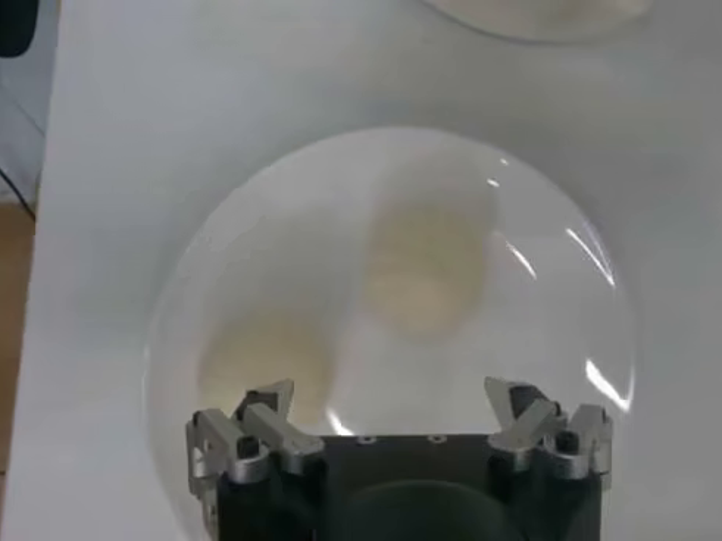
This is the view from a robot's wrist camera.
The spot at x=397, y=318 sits 12.4 inches from the camera.
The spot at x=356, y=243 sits 12.1 inches from the camera.
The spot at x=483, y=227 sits 12.5 inches from the camera.
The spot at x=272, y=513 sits 5.4 inches from the camera.
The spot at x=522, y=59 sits 12.9 inches from the camera.
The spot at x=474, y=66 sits 12.7 inches from the camera.
